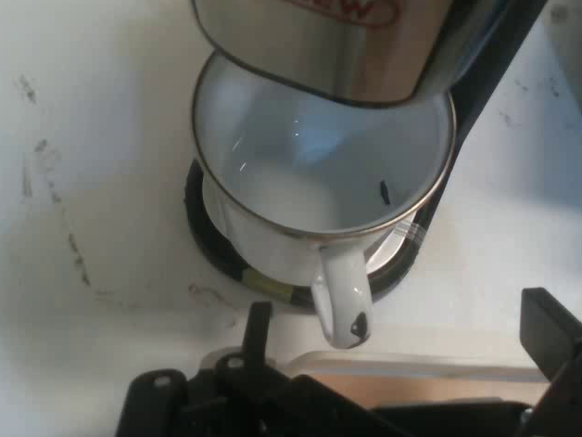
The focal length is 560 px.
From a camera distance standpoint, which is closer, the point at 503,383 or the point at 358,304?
the point at 358,304

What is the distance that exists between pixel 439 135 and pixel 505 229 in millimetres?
120

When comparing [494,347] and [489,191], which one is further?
[489,191]

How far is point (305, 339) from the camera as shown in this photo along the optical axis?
254 mm

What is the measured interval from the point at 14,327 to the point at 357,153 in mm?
169

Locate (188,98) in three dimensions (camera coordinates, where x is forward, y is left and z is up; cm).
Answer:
(29.7, 5.4, 6.3)

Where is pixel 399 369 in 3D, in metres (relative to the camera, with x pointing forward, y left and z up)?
(0.254, -0.049, -0.068)

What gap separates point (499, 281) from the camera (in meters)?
0.271

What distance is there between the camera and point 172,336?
0.250 m

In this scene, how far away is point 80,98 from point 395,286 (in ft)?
0.609

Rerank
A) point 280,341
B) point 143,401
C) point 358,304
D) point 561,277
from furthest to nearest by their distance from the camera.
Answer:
point 561,277 → point 280,341 → point 358,304 → point 143,401

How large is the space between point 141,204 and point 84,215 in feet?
0.087

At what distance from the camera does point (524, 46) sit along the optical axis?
32.6 cm

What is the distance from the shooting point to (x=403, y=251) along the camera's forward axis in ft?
0.818

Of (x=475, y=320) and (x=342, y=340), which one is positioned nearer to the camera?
(x=342, y=340)

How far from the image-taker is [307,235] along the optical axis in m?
0.171

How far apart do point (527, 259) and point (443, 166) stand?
12.6cm

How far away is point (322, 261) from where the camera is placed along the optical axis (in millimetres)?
181

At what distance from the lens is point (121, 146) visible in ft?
0.931

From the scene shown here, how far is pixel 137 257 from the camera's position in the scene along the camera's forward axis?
263 millimetres

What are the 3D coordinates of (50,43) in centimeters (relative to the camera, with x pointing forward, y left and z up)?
(30.4, 12.9, 9.4)

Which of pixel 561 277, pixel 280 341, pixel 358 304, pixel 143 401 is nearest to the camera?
pixel 143 401

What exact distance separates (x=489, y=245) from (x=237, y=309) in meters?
0.128
